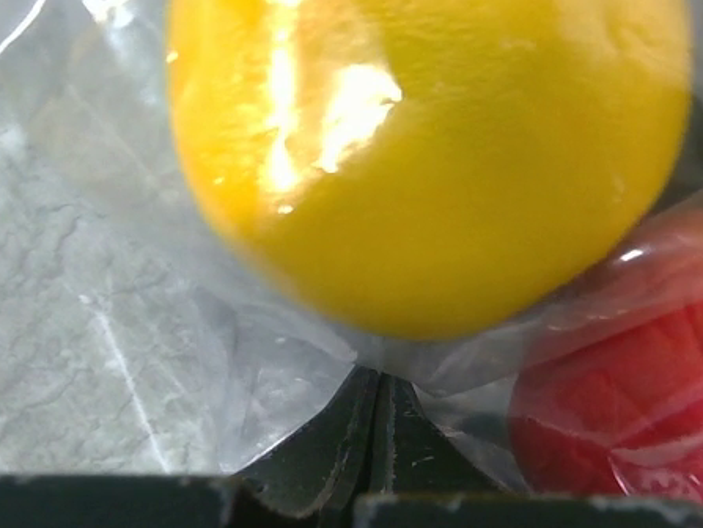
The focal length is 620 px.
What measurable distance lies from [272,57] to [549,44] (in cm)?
4.3

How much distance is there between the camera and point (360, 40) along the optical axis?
95 mm

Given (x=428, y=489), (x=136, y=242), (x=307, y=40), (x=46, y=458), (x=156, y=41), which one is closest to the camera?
(x=428, y=489)

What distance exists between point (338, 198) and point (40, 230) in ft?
0.29

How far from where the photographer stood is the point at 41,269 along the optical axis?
0.16 meters

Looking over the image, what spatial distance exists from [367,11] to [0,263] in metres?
0.12

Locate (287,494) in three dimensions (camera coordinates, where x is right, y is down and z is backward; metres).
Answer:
(-0.008, 0.027, -0.072)

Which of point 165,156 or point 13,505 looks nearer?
point 13,505

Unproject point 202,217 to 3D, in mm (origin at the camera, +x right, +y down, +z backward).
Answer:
(-34, -10, -145)

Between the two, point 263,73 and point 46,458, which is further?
point 46,458

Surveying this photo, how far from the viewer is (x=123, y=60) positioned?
5.21 inches

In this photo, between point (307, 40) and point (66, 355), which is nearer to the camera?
point (307, 40)

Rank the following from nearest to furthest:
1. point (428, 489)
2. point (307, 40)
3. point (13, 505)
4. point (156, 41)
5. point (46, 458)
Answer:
1. point (13, 505)
2. point (428, 489)
3. point (307, 40)
4. point (156, 41)
5. point (46, 458)

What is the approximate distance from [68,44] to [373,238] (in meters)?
0.08

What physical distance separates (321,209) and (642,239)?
65mm

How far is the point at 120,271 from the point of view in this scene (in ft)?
0.51

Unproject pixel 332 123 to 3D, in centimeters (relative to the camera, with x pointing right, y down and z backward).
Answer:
(-0.3, -2.2, -9.8)

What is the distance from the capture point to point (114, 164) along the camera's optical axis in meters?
0.14

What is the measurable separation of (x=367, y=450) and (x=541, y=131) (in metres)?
0.06

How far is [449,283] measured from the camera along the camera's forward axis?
104 millimetres

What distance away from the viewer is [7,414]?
0.18 meters

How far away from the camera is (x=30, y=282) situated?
0.525 feet

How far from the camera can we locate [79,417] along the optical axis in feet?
0.58
